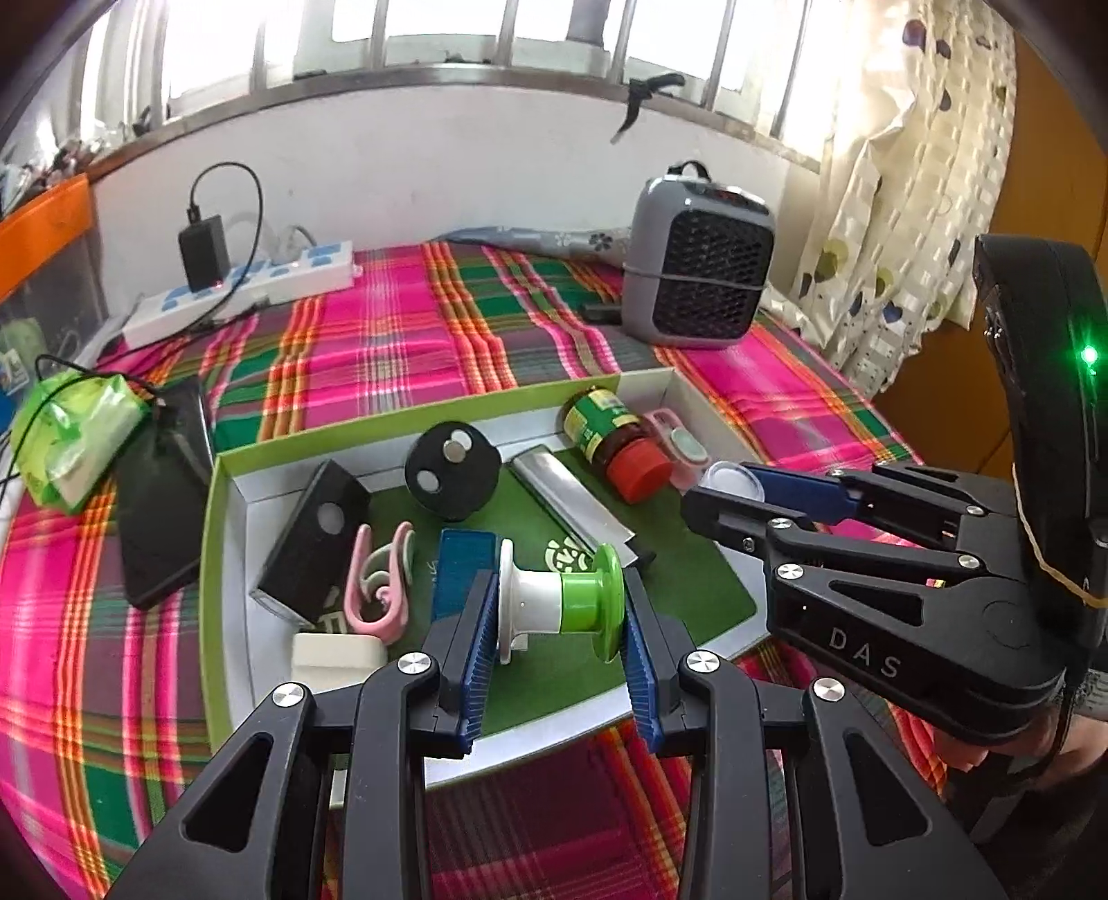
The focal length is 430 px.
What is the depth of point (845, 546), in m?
0.095
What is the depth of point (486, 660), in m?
0.090
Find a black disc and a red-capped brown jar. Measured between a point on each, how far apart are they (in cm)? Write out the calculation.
Black disc: at (452, 468), depth: about 17.8 cm
Red-capped brown jar: at (617, 444), depth: about 18.9 cm
Offset in the image plane: about 7.2 cm
Depth offset = 18.9 - 17.8 = 1.1 cm
Straight-line distance = sqrt(offset in the image plane^2 + depth offset^2) = sqrt(7.2^2 + 1.1^2) = 7.3 cm
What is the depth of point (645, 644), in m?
0.083
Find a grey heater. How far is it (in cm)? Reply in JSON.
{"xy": [697, 267], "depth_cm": 25.5}
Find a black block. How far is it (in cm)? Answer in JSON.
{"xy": [316, 537], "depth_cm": 14.1}
